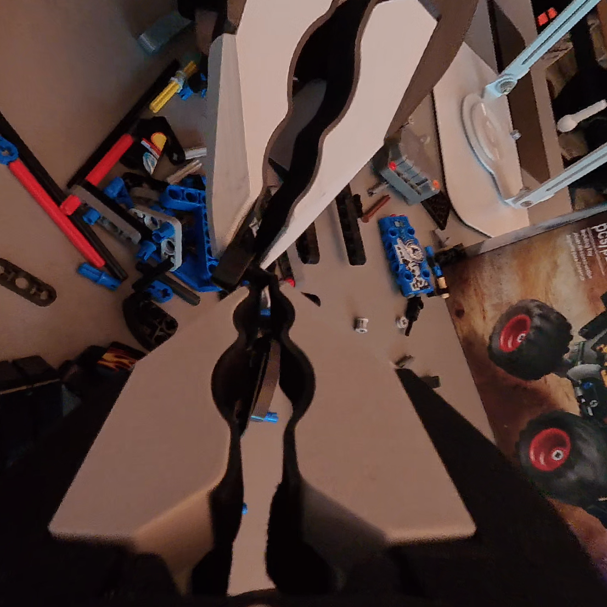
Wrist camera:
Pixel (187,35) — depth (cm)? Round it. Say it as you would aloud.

twenty-four centimetres

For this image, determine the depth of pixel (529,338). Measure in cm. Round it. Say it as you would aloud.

thirty-two centimetres

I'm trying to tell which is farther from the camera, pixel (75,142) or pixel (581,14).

pixel (581,14)

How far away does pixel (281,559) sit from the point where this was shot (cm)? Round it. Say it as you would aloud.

nineteen centimetres

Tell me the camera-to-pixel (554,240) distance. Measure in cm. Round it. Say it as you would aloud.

thirty centimetres

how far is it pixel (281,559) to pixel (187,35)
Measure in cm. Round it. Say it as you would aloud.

twenty-six centimetres

